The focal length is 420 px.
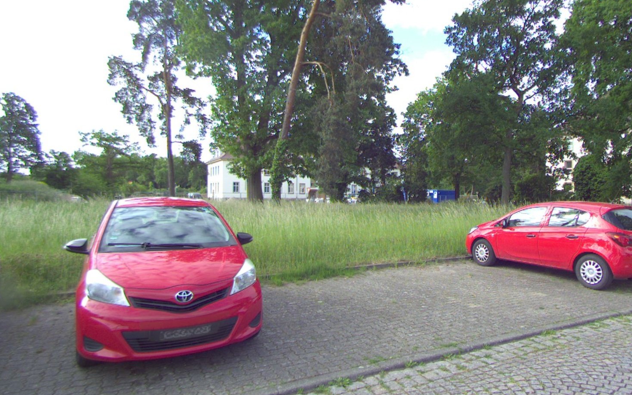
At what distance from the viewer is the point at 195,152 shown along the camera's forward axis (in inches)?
1731

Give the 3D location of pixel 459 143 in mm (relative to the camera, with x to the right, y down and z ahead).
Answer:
(11178, -4026, 32173)

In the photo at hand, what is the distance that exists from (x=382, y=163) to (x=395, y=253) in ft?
151

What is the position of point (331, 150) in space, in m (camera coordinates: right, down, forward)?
(0.98, -2.69, 25.17)

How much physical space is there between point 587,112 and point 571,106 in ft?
12.0

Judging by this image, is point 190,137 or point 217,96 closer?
point 217,96

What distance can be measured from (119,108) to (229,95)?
65.3 ft

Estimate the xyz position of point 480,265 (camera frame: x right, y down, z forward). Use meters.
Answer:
(3.58, 1.43, 8.95)

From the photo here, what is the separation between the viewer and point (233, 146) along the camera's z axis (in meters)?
30.5

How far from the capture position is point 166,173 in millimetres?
43353

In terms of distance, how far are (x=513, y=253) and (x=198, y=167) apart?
39.3m

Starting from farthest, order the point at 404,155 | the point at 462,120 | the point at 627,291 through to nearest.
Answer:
the point at 404,155 > the point at 462,120 > the point at 627,291

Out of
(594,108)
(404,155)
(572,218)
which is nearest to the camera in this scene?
(572,218)

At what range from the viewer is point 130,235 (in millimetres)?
5791

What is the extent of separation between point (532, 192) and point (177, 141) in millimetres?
35520

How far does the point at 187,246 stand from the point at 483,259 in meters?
6.92

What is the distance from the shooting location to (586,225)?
23.6 feet

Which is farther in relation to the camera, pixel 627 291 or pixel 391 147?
pixel 391 147

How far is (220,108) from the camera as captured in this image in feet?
106

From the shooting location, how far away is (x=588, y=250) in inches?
291

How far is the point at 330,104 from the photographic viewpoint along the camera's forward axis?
24808mm

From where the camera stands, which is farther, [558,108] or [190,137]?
[190,137]

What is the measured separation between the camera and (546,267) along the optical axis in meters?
8.62
